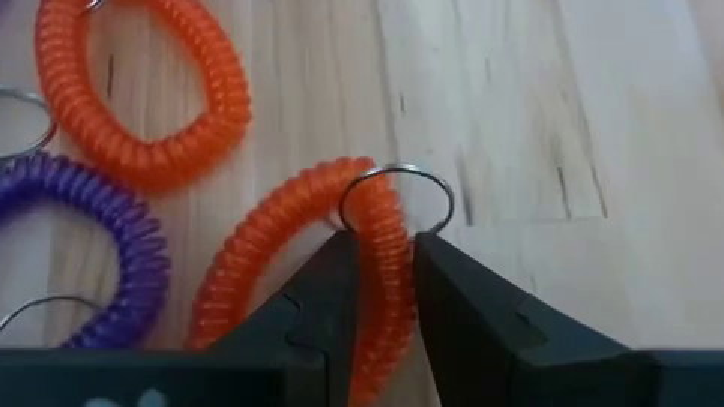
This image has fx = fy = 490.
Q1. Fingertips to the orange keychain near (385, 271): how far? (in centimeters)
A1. Approximately 0.8 cm.

